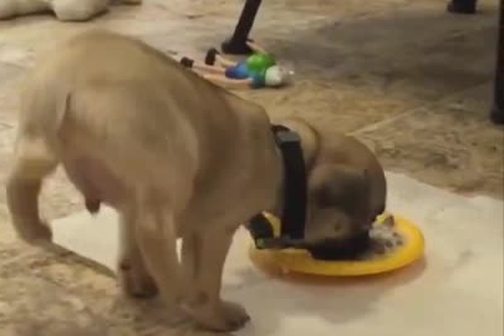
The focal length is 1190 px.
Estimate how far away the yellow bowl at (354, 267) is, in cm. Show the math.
Edge pixels: (259, 267), (420, 229)
Real span ≈ 22.7 cm
Span in the image = √((420 − 259)² + (267 − 229)²) = 165 px
Distance from the camera = focal length × real span ÷ span in the image = 1190 × 22.7 ÷ 165 = 163.7 cm
